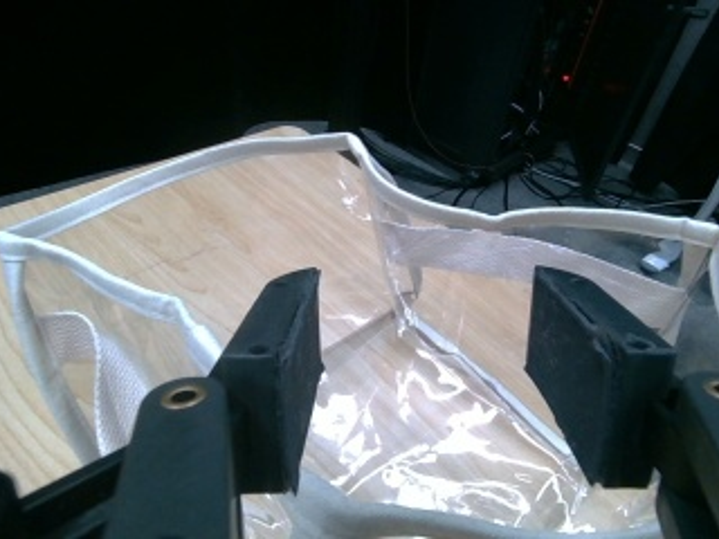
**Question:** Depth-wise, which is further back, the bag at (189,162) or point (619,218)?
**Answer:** The bag at (189,162) is the more distant one.

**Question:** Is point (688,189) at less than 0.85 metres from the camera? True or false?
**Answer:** false

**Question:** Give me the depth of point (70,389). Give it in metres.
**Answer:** Close to 0.221 metres.

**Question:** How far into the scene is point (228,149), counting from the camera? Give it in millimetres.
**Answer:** Point (228,149) sits about 266 millimetres away.

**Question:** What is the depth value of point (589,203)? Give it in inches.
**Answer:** I'd estimate 68.5 inches.

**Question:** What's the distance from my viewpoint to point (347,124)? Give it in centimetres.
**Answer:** About 164.4 centimetres.

